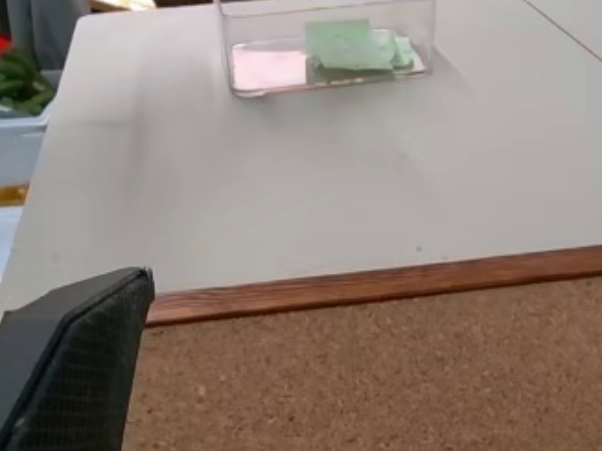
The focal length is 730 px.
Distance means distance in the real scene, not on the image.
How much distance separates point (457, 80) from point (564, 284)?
24.9cm

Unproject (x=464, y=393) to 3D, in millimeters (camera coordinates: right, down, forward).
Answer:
(63, 64, 276)

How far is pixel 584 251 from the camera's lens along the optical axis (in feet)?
1.119

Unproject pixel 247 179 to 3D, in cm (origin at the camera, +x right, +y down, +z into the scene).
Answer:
(-3.1, -2.8, 43.6)

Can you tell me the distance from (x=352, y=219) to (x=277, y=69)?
19.4 cm

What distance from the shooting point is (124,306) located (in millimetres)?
92

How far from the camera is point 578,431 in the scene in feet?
0.838

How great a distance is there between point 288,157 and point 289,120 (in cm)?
4.9

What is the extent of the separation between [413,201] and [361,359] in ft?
0.438

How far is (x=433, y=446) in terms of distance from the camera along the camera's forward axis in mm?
257

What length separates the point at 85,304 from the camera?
83mm

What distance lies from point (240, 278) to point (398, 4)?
0.969 ft

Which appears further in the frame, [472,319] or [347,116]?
[347,116]

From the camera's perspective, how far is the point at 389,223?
386 mm

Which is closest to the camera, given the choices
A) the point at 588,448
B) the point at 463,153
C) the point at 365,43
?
the point at 588,448

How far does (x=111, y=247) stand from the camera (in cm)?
38.9

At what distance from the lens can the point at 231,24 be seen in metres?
0.544

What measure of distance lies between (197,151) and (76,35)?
0.907ft

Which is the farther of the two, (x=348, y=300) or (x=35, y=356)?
(x=348, y=300)

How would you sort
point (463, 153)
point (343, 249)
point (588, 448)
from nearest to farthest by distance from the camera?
1. point (588, 448)
2. point (343, 249)
3. point (463, 153)

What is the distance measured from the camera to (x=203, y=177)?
0.442m

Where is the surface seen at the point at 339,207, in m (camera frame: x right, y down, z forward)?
(0.022, -0.010, 0.405)

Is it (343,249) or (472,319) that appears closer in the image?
(472,319)
